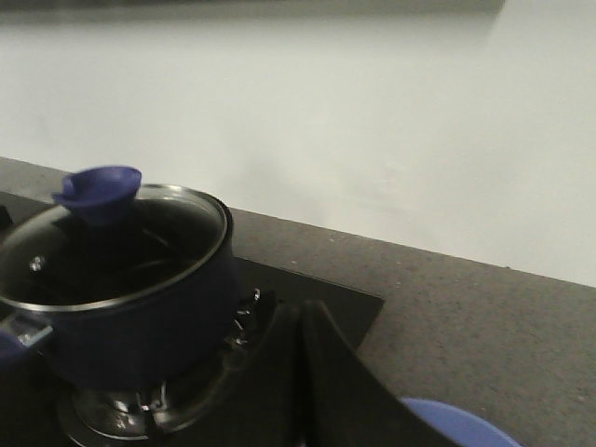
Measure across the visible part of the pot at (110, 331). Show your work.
Real size: about 15.9 cm
Opposite edges: (120, 167), (120, 388)
Size in pixels = 388 - 167 = 221 px
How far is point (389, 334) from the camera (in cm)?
44.0
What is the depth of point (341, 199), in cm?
57.5
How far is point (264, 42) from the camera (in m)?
0.52
